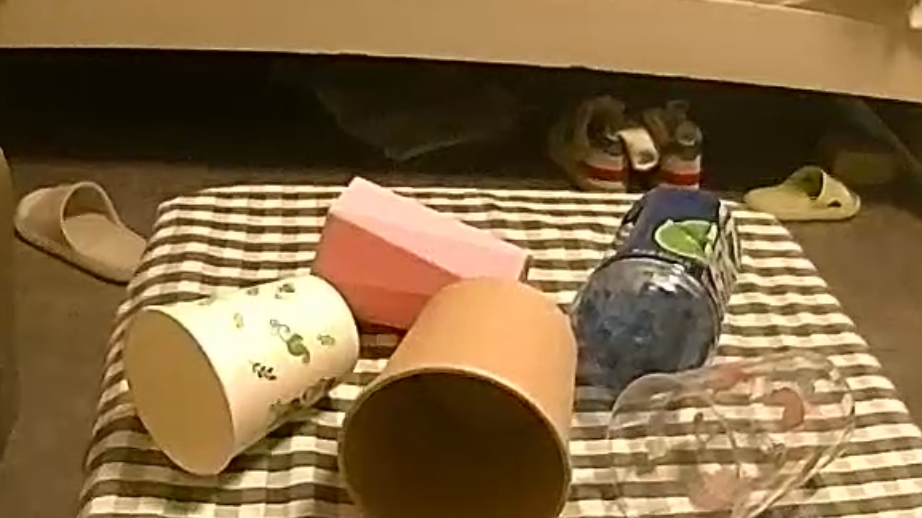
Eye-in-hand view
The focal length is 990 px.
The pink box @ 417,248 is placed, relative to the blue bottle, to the left in this shot.
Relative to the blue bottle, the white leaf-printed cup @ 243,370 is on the left in the image.
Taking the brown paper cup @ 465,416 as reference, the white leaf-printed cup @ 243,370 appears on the left side in the photo.
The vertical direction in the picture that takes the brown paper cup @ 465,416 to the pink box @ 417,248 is up.
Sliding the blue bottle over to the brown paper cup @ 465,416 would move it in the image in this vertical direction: down.
